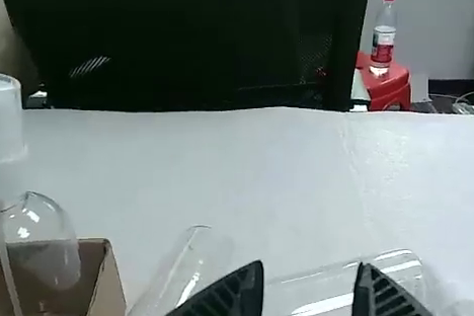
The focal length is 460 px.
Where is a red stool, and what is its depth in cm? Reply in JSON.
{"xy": [393, 71], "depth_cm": 127.2}
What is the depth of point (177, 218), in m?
0.321
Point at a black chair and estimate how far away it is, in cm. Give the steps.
Pixel: (181, 22)
Opposite edges: (19, 36), (360, 36)
Size in the image = 360 - 19 = 341 px
True size: about 41.6 cm
Distance = focal length * true size / size in the image = 460 * 41.6 / 341 = 56.1 cm
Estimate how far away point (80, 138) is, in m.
0.400
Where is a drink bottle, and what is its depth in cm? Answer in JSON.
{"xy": [385, 29], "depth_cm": 116.9}
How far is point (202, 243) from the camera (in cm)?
30.2
